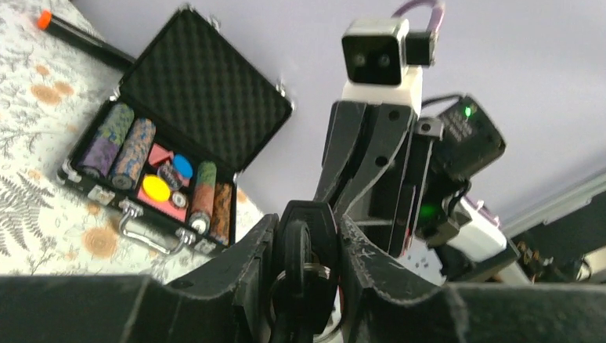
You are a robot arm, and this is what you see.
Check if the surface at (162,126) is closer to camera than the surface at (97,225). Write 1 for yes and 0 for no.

0

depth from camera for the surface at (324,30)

It's 706 millimeters away.

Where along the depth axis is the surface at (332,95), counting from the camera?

Estimated at 750 millimeters.

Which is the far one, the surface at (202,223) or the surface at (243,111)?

The more distant is the surface at (243,111).

